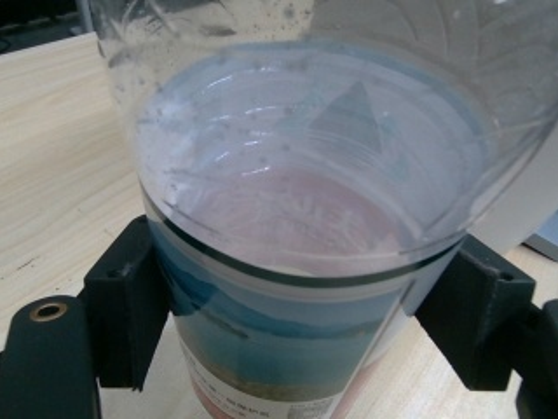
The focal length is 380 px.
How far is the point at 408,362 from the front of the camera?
195 millimetres

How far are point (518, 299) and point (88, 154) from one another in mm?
277

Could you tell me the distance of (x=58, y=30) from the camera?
76.41 inches

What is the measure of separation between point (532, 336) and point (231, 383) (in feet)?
0.193

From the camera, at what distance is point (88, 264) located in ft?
0.675

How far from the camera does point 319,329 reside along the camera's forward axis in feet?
0.213

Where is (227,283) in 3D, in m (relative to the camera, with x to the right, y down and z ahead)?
(-0.009, 0.012, 0.062)

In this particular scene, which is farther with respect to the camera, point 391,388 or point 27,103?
point 27,103

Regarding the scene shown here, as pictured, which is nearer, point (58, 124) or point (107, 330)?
point (107, 330)

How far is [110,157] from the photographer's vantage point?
0.894 ft

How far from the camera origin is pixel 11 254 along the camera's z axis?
203mm

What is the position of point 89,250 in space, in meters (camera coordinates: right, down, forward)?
(-0.110, 0.024, 0.213)

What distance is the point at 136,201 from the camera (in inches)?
9.65

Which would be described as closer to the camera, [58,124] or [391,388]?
[391,388]

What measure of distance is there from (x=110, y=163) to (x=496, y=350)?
26.0 centimetres

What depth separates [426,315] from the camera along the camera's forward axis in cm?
9.4

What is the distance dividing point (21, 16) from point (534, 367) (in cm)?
257.0

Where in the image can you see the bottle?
(295, 217)
